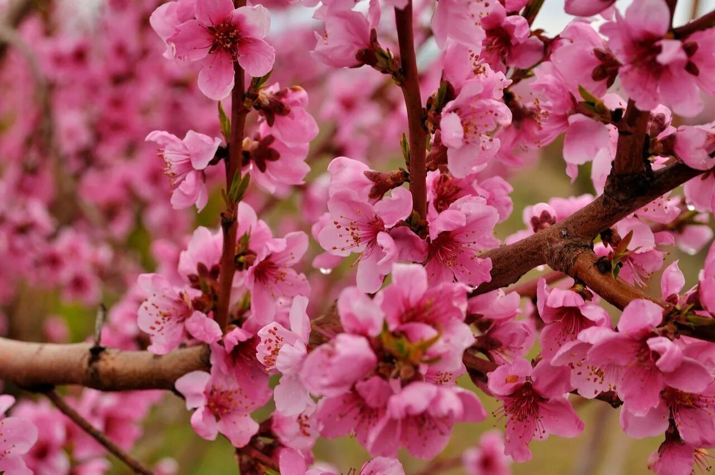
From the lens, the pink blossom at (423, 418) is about 276 millimetres away.
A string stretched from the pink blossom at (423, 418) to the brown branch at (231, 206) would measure 128 millimetres.
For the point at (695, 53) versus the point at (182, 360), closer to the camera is the point at (695, 53).
